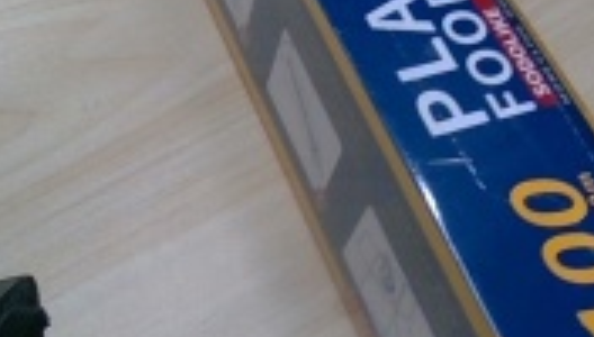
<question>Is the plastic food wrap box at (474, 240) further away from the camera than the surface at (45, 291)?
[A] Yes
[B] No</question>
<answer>[B] No</answer>
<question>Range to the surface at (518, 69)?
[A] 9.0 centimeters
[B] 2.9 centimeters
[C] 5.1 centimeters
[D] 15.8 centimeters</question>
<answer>[D] 15.8 centimeters</answer>
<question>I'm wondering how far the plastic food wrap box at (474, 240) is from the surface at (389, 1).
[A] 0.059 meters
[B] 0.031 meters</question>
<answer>[A] 0.059 meters</answer>
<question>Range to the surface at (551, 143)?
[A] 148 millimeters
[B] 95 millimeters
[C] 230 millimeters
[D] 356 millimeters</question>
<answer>[A] 148 millimeters</answer>
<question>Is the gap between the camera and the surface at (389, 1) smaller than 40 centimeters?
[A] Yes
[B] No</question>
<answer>[A] Yes</answer>
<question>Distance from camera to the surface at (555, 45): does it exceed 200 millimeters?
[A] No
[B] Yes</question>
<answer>[B] Yes</answer>
